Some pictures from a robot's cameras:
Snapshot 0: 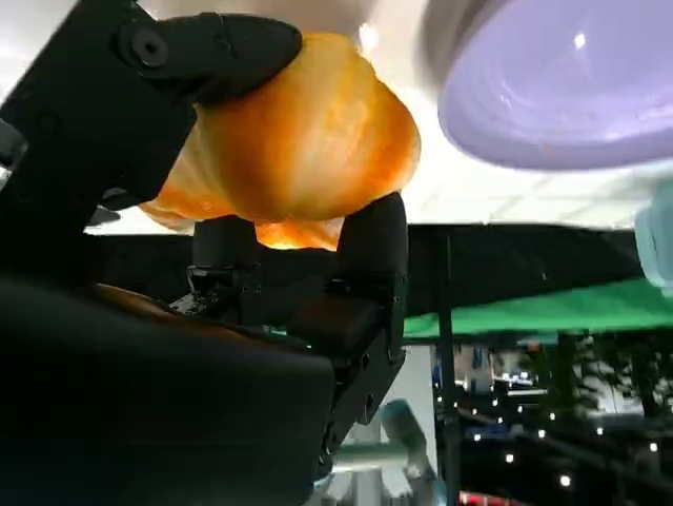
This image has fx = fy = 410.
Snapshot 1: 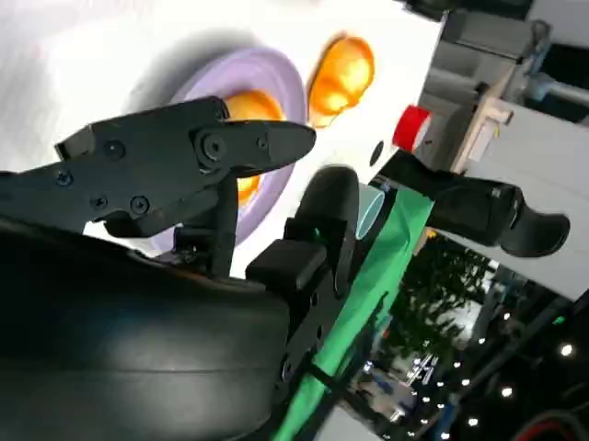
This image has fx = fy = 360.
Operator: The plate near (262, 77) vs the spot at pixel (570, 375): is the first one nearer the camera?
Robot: yep
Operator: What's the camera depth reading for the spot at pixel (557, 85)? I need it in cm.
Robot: The camera is 215.2 cm from the spot at pixel (557, 85).
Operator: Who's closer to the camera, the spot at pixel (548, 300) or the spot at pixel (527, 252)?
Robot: It's the spot at pixel (527, 252).
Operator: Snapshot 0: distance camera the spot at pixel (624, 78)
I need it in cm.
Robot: 19.9 cm, roughly.
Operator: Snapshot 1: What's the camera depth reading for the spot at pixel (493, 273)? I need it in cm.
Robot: Close to 439.6 cm.
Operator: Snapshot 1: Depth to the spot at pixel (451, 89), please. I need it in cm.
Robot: The spot at pixel (451, 89) sits about 211.2 cm away.
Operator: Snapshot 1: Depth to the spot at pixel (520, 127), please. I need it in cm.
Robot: Approximately 211.1 cm.
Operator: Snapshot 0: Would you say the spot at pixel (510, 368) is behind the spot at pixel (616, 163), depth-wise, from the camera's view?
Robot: yep
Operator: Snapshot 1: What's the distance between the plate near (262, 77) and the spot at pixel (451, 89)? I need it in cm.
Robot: Close to 213.9 cm.
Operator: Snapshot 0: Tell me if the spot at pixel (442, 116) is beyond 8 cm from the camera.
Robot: yep
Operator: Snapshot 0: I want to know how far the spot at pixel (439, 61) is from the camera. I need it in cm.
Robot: 18.8 cm from the camera.
